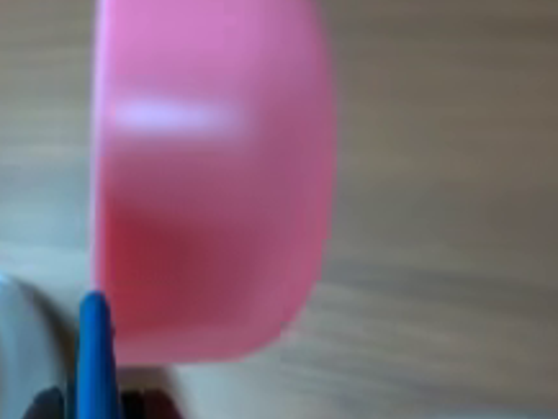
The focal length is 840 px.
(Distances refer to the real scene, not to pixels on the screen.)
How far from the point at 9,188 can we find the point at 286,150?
42.1 cm

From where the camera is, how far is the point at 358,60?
436 millimetres

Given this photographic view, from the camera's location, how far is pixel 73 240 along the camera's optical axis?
1.540 ft

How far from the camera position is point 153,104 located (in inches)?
4.25

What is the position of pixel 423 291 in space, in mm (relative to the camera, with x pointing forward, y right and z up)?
(386, 60, -34)

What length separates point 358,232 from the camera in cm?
40.6

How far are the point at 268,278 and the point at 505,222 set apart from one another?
282mm

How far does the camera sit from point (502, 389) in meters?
0.363

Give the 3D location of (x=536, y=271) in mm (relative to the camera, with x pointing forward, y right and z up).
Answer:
(372, 102, -24)

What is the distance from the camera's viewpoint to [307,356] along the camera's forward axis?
39.6cm

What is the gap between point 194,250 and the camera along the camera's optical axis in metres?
0.112

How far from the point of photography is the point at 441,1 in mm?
429

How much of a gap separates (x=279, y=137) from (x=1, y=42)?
0.487 metres

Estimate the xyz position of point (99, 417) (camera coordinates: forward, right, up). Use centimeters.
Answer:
(8.0, -1.7, -2.0)

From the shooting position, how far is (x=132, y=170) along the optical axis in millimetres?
107

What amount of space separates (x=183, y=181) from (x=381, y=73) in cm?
33.1
